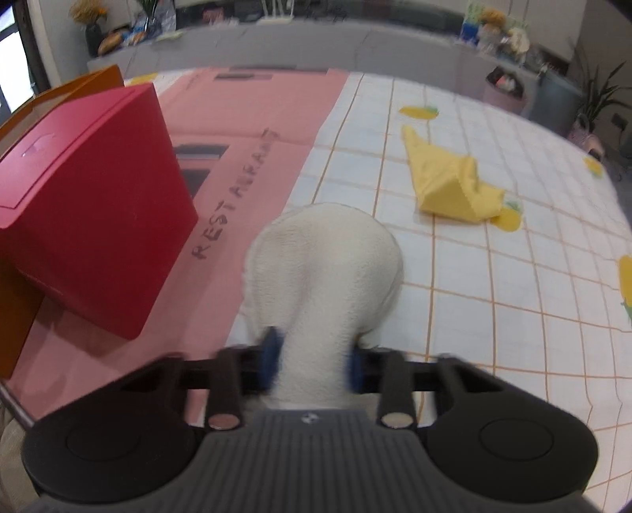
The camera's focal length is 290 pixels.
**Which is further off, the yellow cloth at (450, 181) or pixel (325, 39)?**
pixel (325, 39)

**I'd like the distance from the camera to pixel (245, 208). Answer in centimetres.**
21.4

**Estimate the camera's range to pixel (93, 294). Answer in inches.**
5.0

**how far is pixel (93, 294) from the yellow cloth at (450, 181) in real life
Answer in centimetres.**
24.4

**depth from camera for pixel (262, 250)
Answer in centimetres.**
15.0

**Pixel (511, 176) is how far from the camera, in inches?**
9.6

